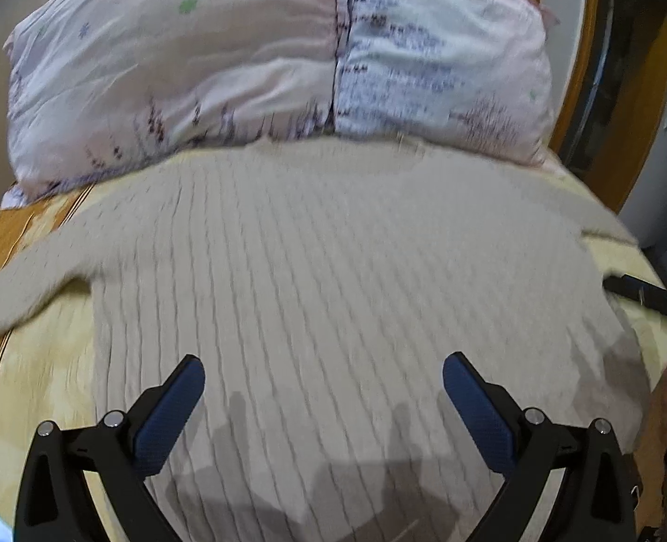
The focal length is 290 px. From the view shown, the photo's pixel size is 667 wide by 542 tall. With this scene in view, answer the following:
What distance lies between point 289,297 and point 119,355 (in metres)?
0.11

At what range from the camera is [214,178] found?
263 millimetres

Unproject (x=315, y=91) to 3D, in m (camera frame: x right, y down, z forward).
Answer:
(-0.021, -0.233, 0.319)

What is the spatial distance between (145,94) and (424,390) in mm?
395

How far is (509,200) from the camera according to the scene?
0.29 meters

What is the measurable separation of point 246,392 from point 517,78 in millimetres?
518

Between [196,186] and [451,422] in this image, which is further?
[196,186]

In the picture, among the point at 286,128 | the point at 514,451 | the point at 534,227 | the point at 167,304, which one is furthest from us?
the point at 286,128

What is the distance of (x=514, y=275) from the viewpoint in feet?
0.68

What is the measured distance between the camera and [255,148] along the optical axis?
31.0 centimetres

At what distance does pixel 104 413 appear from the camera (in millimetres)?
104

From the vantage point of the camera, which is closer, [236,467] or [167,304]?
[236,467]

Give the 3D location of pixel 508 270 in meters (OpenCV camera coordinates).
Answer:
(0.148, -0.001, 0.212)

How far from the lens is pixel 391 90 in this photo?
1.028 ft

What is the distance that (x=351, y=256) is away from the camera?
0.673ft

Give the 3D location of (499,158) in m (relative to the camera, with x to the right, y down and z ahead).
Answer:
(0.279, -0.189, 0.398)

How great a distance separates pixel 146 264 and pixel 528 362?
277mm

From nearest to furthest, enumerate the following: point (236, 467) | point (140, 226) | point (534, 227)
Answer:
point (236, 467), point (140, 226), point (534, 227)

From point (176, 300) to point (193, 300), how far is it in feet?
0.04

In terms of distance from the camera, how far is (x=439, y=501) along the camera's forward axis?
0.323 ft

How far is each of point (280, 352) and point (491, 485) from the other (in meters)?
0.14

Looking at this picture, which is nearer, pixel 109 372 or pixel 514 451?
pixel 514 451

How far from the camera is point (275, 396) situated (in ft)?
0.43
